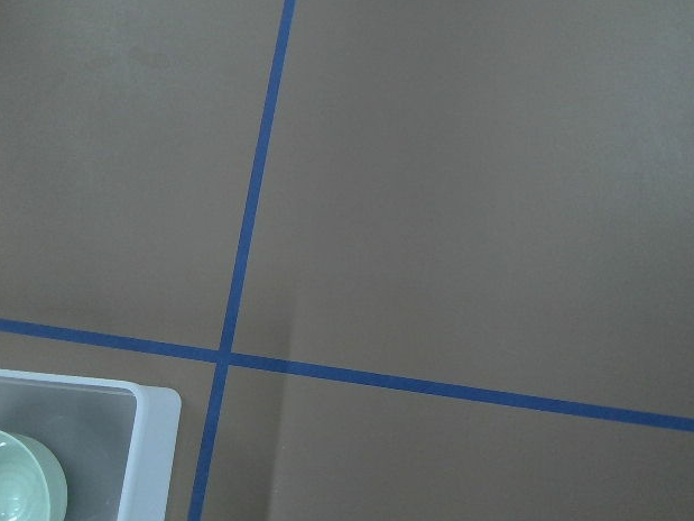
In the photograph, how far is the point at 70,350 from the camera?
420 mm

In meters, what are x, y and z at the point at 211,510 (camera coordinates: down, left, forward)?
(0.190, 0.103, 0.395)

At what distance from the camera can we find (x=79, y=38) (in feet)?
1.56

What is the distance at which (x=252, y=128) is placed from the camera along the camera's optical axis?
45.8cm

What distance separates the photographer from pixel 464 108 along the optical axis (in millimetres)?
461

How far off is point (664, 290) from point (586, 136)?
14.4 cm

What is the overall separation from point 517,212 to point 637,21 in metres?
0.22

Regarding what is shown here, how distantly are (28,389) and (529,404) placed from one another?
0.40 meters

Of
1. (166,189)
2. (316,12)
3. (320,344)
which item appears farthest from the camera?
(316,12)

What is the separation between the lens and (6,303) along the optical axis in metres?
0.43

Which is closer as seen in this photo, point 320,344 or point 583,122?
point 320,344

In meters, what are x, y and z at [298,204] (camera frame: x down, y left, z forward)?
(-0.047, 0.041, 0.443)

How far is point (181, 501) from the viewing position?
0.40 metres

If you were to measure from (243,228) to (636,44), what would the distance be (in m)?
0.39

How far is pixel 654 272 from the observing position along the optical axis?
0.43m

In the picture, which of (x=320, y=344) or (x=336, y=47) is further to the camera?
(x=336, y=47)

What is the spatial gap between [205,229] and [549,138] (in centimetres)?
30.6

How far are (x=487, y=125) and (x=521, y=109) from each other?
3.5 centimetres

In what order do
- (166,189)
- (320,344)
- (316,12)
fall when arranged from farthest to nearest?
(316,12) → (166,189) → (320,344)

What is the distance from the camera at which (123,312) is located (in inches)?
16.76

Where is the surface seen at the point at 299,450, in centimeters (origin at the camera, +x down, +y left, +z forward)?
(14.7, 3.6, 40.3)

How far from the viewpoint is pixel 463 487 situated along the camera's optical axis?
1.302 ft

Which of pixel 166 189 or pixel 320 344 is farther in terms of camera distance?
pixel 166 189
